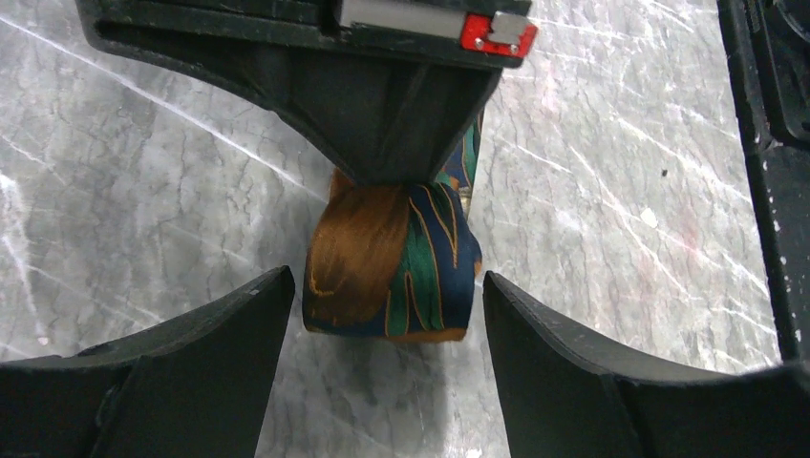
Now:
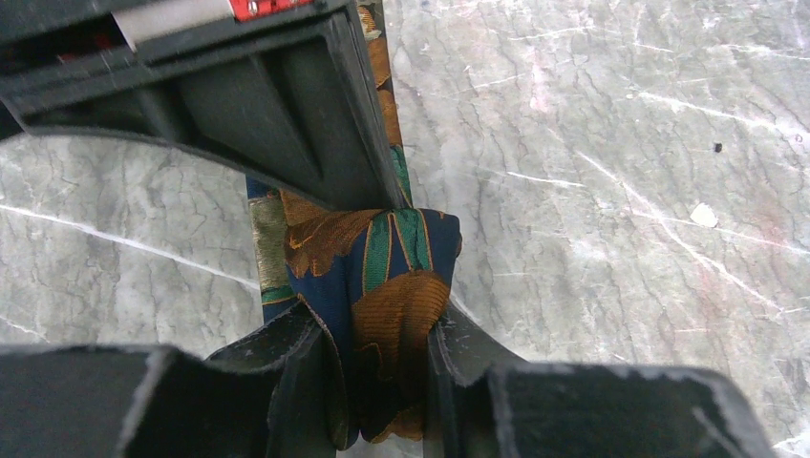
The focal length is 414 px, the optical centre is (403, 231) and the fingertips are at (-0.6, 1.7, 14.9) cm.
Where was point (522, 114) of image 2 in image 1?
[534, 107]
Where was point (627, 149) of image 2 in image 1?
[604, 155]
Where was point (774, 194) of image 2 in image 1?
[694, 215]
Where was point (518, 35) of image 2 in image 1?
[540, 49]
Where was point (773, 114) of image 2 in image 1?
[700, 161]
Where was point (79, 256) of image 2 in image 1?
[111, 104]
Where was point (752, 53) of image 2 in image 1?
[692, 117]
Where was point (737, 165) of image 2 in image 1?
[675, 189]
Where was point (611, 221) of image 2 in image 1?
[587, 204]
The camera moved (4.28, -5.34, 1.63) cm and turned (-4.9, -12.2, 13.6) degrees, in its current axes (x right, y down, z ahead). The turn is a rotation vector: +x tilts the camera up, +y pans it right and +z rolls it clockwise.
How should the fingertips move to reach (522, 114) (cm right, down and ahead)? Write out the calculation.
In image 1: (534, 107)
Lens distortion: small
With the camera's turn undone = (534, 107) rotated by (4.9, 12.2, -13.6) degrees = (602, 12)
Shift in y = 12 - 114 = -102 px
Pixels from centre = 12 - 231 = -219 px
Depth = (focal length · move down - pixels from centre · move ahead) / shift = (414 · (-5.34) - (-219) · 1.63) / (-102) = (-2210.76 - (-356.97)) / (-102) = -1853.79 / (-102) = 18.2 cm
Right of the camera = (x - centre x) · depth / focal length = (522 - 403) · 18.2 / 414 = 5.2 cm
Down from the camera = (y - centre y) · depth / focal length = (114 - 231) · 18.2 / 414 = -5.1 cm
Offset = (right, down, depth) - fingertips = (5.2, -5.1, 18.2) - (-0.6, 1.7, 14.9) = (5.8, -6.8, 3.3) cm
Would closing now pinch that exact spot? no
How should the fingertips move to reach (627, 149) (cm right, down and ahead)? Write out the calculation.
In image 1: (604, 155)
Lens distortion: small
With the camera's turn undone = (604, 155) rotated by (4.9, 12.2, -13.6) degrees = (701, 40)
Shift in y = 40 - 149 = -109 px
Pixels from centre = 40 - 231 = -191 px
Depth = (focal length · move down - pixels from centre · move ahead) / shift = (414 · (-5.34) - (-191) · 1.63) / (-109) = (-2210.76 - (-311.33)) / (-109) = -1899.43 / (-109) = 17.4 cm
Right of the camera = (x - centre x) · depth / focal length = (627 - 403) · 17.4 / 414 = 9.4 cm
Down from the camera = (y - centre y) · depth / focal length = (149 - 231) · 17.4 / 414 = -3.4 cm
Offset = (right, down, depth) - fingertips = (9.4, -3.4, 17.4) - (-0.6, 1.7, 14.9) = (10.0, -5.1, 2.5) cm
Would closing now pinch that exact spot? no
